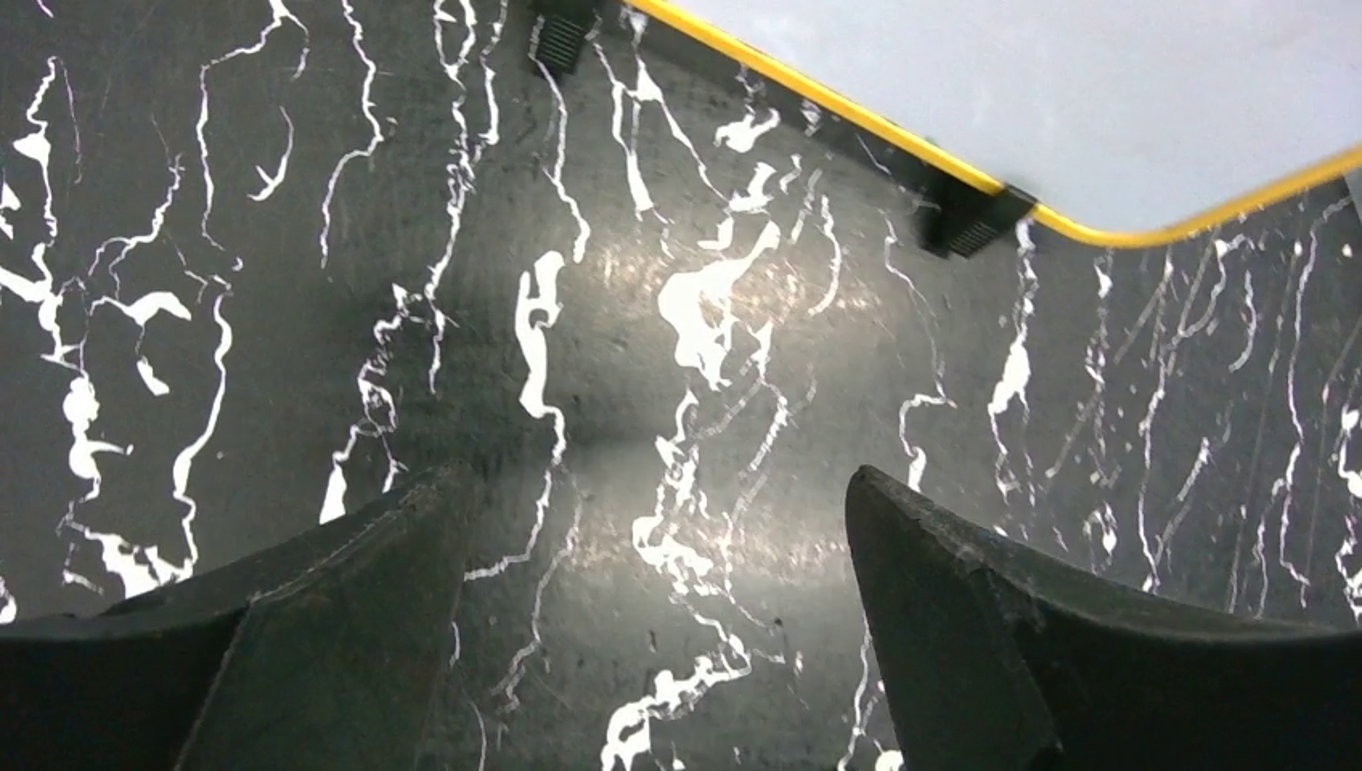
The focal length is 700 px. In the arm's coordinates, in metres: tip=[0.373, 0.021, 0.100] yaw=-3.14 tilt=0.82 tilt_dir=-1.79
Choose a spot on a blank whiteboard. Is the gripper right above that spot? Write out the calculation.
Blank whiteboard: pixel (1160, 111)
Where the gripper would land: (603, 424)
Error right in the image ≈ 0.137 m
Error up in the image ≈ 0.090 m
Image right, in the arm's axes = (cos(yaw), sin(yaw)) = (cos(-3.14), sin(-3.14)) = (-1.000, -0.002)
Image up, in the arm's axes = (-sin(yaw), cos(yaw)) = (0.002, -1.000)
Move = error right × image right + error up × image up = 0.137 × (-1.000, -0.002) + 0.090 × (0.002, -1.000) = (-0.137, -0.090) m
Goal = tip + move = (0.373, 0.021) + (-0.137, -0.090) = (0.236, -0.069) m
Distance to move = √((-0.137)² + (-0.090)²) = 0.164 m
Lined up (within 0.02 m)? 0.164 ≥ 0.02, so no
